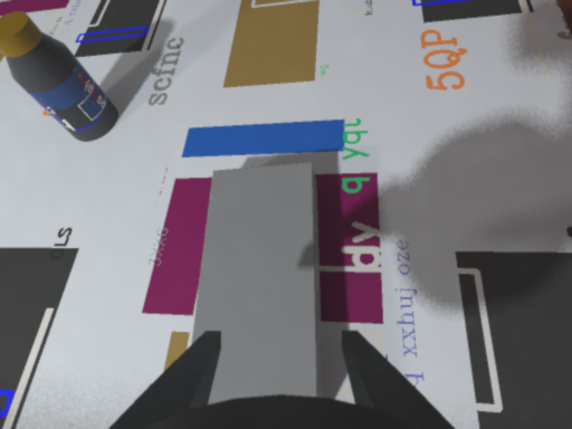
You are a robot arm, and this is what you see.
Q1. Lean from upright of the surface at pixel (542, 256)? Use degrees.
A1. 90°

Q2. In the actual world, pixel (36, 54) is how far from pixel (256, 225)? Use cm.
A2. 20cm

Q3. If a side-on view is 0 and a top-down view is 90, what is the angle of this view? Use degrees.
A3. 61°

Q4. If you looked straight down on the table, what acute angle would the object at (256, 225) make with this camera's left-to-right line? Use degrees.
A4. 89°

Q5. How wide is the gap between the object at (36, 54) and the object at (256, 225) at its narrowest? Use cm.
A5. 13cm

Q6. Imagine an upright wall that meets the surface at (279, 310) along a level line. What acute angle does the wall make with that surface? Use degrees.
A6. 90°

